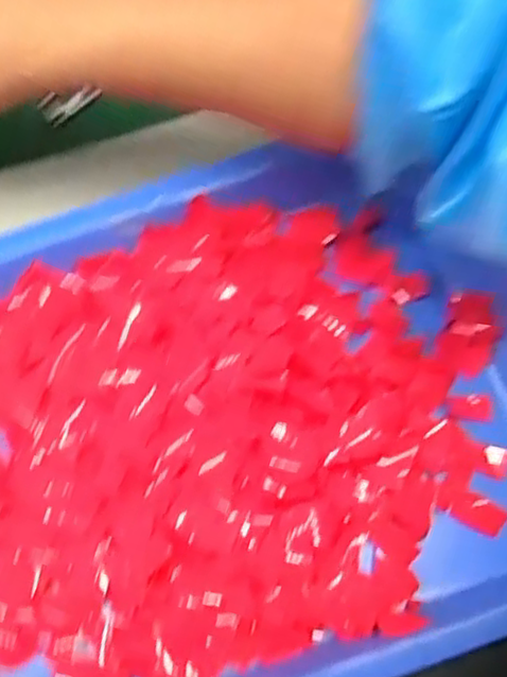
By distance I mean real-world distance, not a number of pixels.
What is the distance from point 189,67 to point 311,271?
110 millimetres

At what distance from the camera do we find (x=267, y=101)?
343 millimetres

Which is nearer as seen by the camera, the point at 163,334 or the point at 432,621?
the point at 432,621

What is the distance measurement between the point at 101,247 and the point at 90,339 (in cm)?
4.7

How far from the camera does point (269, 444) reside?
1.127 ft

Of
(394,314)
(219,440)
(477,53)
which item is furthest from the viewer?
(394,314)

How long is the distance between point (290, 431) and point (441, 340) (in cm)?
9.9

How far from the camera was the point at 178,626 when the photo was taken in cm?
31.8

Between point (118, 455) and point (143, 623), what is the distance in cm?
8.1

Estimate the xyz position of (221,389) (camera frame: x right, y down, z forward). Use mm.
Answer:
(-16, 25, 347)

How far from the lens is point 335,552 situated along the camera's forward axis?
33.8 centimetres

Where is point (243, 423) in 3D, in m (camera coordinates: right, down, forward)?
(-0.005, 0.041, 0.344)

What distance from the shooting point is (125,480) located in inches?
13.10

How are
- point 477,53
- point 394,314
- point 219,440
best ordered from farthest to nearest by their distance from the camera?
point 394,314
point 219,440
point 477,53

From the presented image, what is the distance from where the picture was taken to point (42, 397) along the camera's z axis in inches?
14.01

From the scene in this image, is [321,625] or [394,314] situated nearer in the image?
[321,625]

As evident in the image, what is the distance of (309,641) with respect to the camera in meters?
0.319

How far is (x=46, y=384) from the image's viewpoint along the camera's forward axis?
1.176 feet

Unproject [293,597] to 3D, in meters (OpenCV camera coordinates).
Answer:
(0.020, 0.121, 0.327)

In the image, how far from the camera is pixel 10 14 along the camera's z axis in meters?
0.323

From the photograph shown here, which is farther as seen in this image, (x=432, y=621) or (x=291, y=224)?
(x=291, y=224)

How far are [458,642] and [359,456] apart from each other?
0.312ft

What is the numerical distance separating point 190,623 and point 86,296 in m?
0.171
